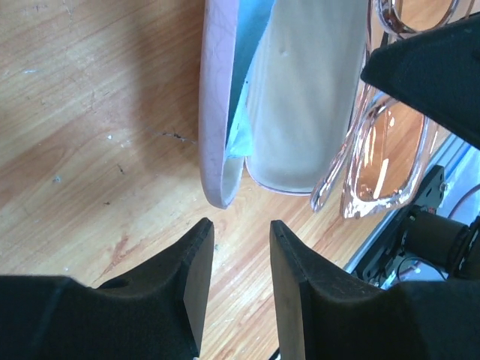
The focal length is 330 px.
(1) How far forward, along the gripper's axis, is the light-blue cloth at <246, 30> from the tips of the jaws?
A) 0.08 metres B) 0.03 metres C) 0.14 metres D) 0.05 metres
Solution: D)
